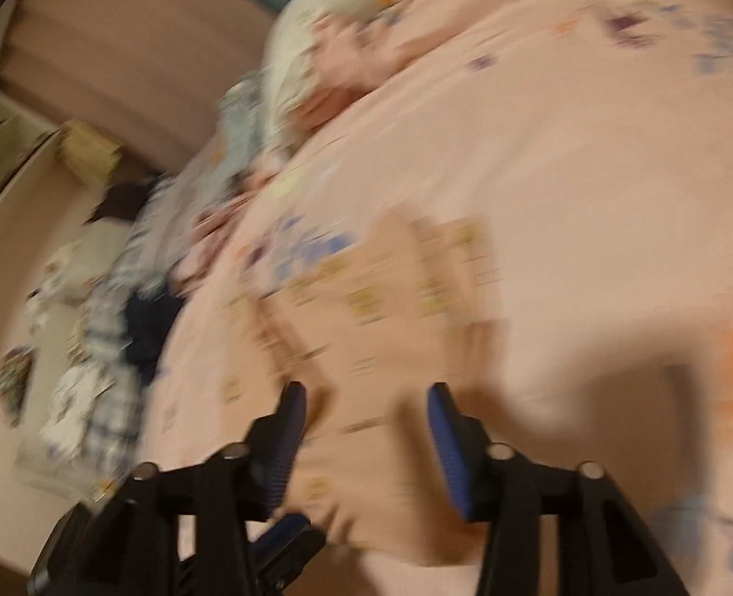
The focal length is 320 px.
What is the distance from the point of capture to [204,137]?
130.3 centimetres

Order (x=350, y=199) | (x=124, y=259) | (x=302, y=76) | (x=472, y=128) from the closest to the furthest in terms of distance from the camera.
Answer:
(x=472, y=128) → (x=350, y=199) → (x=302, y=76) → (x=124, y=259)

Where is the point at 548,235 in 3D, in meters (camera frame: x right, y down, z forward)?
(0.102, -0.036, 0.157)

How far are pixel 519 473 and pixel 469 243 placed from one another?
15.6cm

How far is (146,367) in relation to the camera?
0.689 meters

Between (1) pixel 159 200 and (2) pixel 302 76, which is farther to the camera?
(1) pixel 159 200

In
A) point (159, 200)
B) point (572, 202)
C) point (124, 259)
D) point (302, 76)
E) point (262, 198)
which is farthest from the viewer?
point (159, 200)

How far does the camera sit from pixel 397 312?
8.20 inches

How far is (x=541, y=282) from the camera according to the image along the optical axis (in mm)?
151

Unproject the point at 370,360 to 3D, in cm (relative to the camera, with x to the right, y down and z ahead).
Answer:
(0.3, 4.1, 20.6)

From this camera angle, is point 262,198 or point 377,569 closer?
point 377,569

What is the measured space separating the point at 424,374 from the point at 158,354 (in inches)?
28.48

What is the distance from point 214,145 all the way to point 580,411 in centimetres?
149.2

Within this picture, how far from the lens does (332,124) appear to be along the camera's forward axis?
0.436 m

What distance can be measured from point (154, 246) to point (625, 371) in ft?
3.795

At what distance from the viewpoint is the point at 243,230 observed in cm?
54.4

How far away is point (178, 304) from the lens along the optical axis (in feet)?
2.220

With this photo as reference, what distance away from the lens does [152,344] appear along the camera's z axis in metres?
0.633

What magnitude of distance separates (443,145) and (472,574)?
0.309 metres

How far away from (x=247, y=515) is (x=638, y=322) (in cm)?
16.6

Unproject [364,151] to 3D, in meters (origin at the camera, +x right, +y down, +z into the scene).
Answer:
(-0.003, -0.177, 0.359)

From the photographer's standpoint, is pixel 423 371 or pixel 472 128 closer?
pixel 423 371

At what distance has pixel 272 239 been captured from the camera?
441 mm
